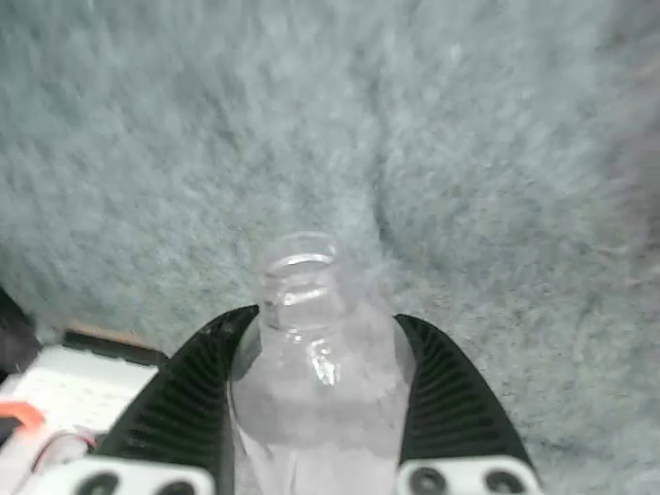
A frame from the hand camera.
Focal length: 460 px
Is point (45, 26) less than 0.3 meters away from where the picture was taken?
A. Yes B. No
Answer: A
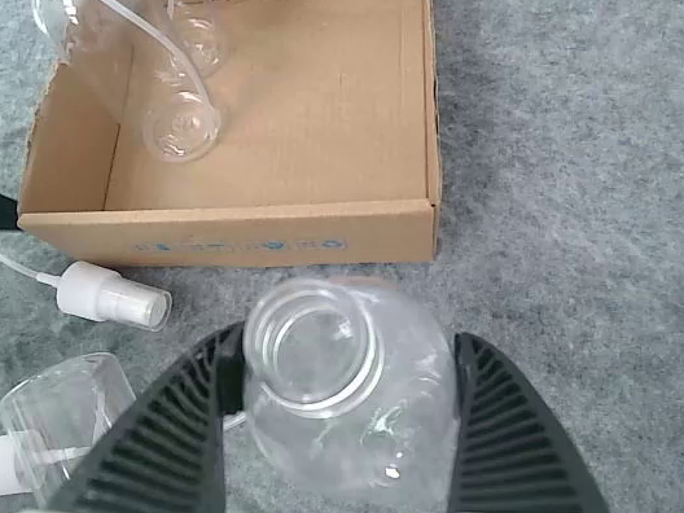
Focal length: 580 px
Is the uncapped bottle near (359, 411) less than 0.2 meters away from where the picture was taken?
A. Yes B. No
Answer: A
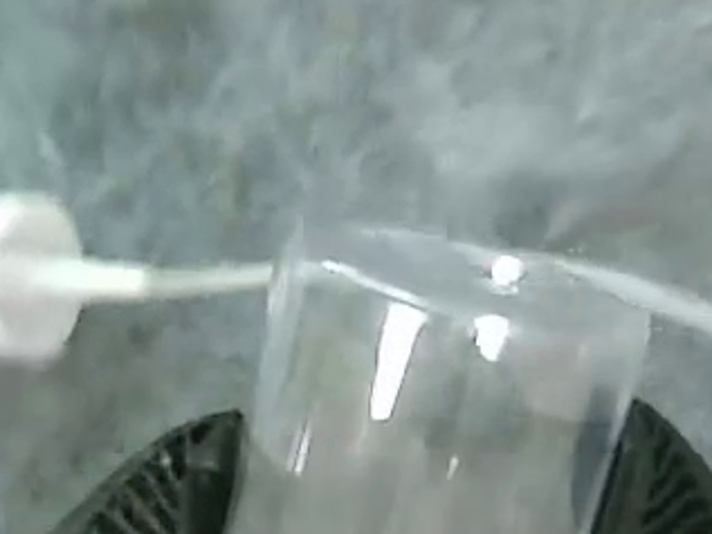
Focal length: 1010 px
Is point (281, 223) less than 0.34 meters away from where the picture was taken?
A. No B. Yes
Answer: B
